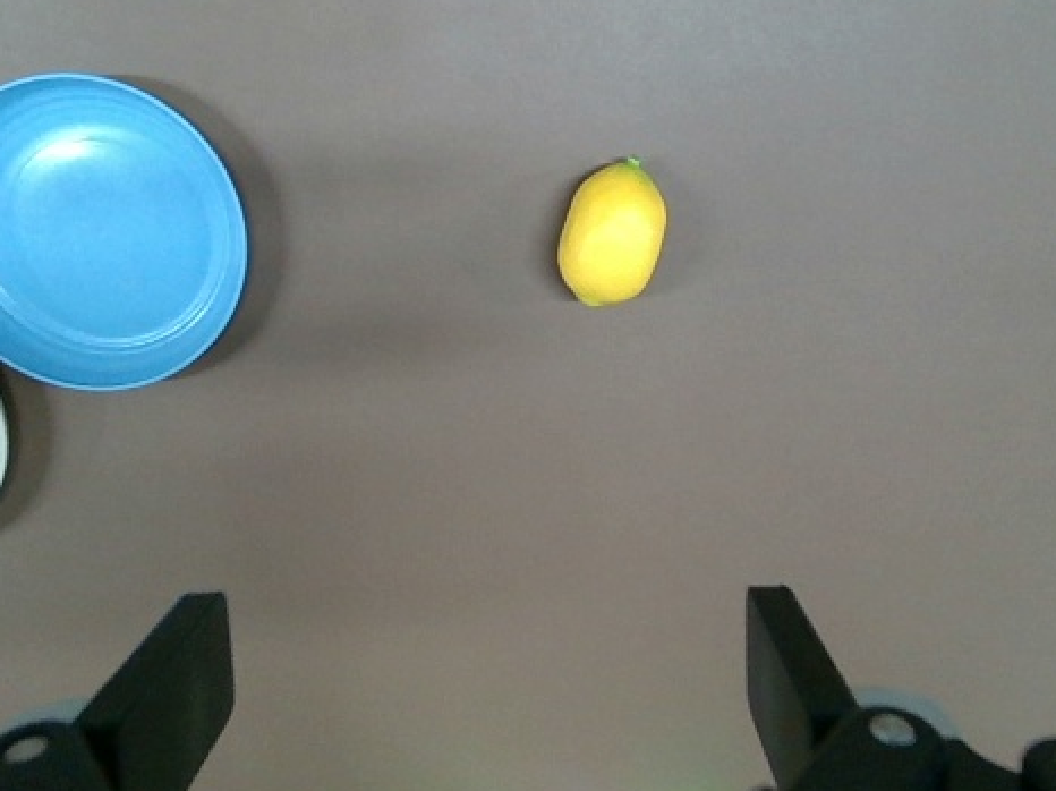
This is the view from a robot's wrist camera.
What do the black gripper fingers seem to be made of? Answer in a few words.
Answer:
black plastic
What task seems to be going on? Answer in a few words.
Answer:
picking up the lemon
Let's figure out how wide the lemon at pixel column 610, row 230 is. A rough figure will do. Reply in plain English.
Answer:
6 centimeters wide.
How big is the lemon at pixel column 610, row 230 along its longest side? A rough figure will do. Reply in plain English.
Answer:
Somewhere around 9 centimeters.
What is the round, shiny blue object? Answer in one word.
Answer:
plate
distance the lemon at pixel column 610, row 230 and the blue plate at pixel column 84, row 230
A rough figure will do. Reply in plain English.
Answer:
About 33 centimeters.
